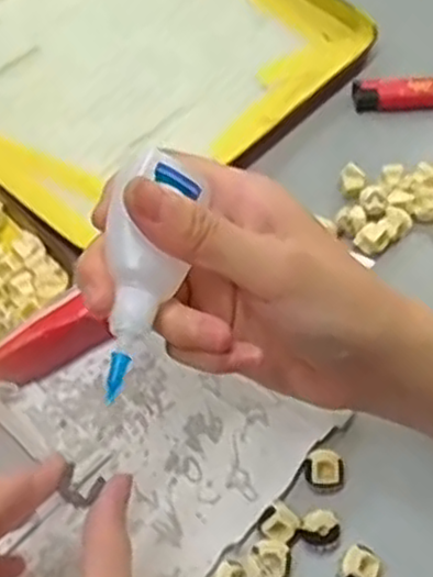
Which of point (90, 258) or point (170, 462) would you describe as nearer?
point (90, 258)

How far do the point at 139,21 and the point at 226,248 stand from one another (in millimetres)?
287

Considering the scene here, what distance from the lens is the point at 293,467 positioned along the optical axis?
334 millimetres

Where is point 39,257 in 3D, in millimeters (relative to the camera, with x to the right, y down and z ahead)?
(-88, -15, 381)

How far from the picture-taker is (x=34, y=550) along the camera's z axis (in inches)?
12.37

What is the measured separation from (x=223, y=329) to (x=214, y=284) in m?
0.016

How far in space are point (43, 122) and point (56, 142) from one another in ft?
0.058

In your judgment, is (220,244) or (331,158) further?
(331,158)

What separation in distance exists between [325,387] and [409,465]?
0.076 m

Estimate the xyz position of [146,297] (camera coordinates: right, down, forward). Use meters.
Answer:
(-0.024, 0.003, 0.266)

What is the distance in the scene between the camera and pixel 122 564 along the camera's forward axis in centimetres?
25.2

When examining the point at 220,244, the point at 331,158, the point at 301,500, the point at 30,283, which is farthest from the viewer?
the point at 331,158

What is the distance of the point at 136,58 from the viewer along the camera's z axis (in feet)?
1.593

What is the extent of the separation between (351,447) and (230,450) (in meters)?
0.053

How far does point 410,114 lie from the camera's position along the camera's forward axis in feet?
1.490

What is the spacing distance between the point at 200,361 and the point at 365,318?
5.9cm

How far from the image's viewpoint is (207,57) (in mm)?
483

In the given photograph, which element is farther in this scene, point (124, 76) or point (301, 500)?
point (124, 76)

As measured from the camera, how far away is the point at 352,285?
272 mm

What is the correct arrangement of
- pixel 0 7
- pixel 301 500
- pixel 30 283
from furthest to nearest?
1. pixel 0 7
2. pixel 30 283
3. pixel 301 500

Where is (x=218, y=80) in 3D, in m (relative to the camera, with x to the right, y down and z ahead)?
(0.001, -0.122, 0.470)

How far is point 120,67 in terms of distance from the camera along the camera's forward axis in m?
0.481

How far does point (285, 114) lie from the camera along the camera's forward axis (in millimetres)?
453
